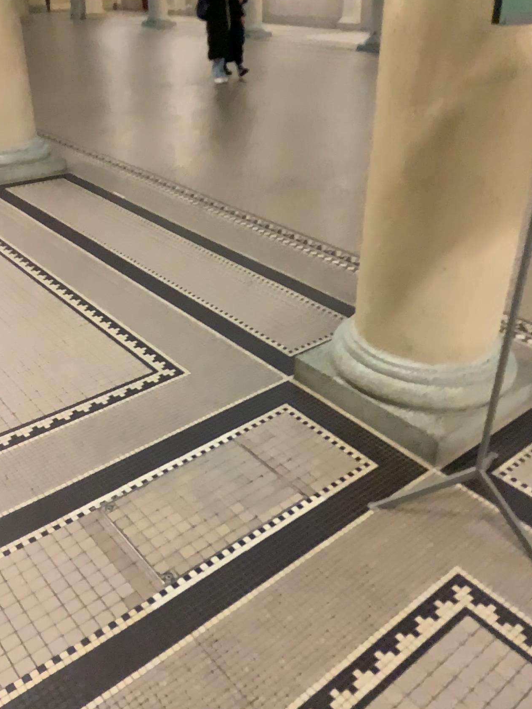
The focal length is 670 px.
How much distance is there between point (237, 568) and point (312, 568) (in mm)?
218

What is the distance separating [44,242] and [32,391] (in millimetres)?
1716

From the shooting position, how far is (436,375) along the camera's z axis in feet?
7.93

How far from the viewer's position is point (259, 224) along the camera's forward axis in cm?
445

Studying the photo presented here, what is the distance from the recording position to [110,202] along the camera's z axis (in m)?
4.84

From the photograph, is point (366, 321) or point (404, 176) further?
point (366, 321)

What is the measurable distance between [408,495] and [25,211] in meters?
3.57

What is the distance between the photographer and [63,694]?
1606 mm

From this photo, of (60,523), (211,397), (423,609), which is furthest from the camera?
(211,397)

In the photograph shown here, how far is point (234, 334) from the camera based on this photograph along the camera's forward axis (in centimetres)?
314

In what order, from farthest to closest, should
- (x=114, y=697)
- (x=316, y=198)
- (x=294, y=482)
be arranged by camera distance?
(x=316, y=198), (x=294, y=482), (x=114, y=697)

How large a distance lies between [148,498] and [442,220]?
1.31 m

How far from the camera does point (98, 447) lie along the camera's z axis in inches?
94.9

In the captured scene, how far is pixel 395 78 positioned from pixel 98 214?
3017mm

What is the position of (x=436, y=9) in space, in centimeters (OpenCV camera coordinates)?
(49, -99, 188)

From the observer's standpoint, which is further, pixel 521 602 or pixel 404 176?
pixel 404 176

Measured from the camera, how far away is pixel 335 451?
2.40 metres

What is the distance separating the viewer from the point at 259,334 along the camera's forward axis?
3.14 m

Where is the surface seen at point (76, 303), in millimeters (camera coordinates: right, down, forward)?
(-978, -266, 3413)

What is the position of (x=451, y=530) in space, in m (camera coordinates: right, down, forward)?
(0.57, 0.54, 2.08)

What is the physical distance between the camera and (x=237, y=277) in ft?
12.2

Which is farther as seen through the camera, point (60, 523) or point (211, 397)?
point (211, 397)

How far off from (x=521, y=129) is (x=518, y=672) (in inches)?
59.3
